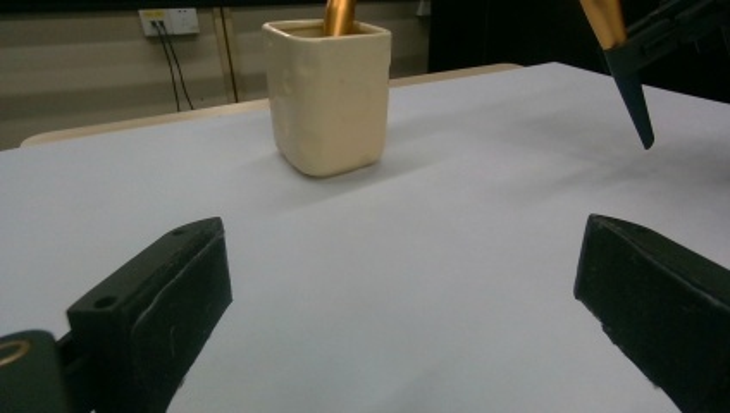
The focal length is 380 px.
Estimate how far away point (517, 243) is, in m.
0.247
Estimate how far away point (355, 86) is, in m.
0.277
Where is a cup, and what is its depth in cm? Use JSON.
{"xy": [327, 76], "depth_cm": 26.0}
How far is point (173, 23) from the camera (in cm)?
122.3
